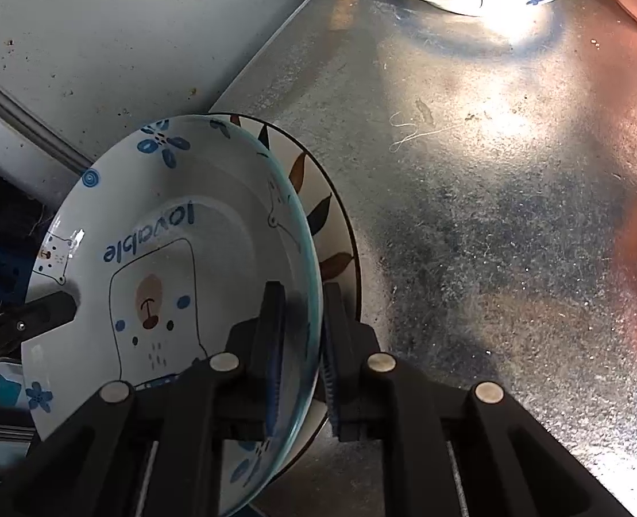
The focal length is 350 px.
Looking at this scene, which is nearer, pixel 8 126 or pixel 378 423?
pixel 378 423

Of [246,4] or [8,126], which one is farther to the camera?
[246,4]

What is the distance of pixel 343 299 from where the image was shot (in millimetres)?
112

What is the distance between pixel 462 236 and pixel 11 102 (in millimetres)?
269

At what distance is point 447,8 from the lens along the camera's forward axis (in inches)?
6.51

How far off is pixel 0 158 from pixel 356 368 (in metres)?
0.246

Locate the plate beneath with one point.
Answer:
[332, 242]

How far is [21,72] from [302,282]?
0.711ft

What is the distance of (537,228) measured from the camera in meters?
0.131

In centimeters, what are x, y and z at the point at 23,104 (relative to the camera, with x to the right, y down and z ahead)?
(-19.0, -9.1, 15.1)

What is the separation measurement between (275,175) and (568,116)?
15.2cm

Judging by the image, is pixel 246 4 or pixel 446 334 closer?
pixel 446 334

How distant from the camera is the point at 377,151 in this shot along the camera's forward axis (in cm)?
16.7

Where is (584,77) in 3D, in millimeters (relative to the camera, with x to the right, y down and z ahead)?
(154, -94, 138)

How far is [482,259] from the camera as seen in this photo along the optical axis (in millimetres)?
136

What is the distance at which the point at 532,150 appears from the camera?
5.53 inches

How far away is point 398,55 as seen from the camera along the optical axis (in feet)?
0.595

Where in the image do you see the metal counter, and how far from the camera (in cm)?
(504,167), 14.3 cm

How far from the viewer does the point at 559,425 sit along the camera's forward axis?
0.345ft
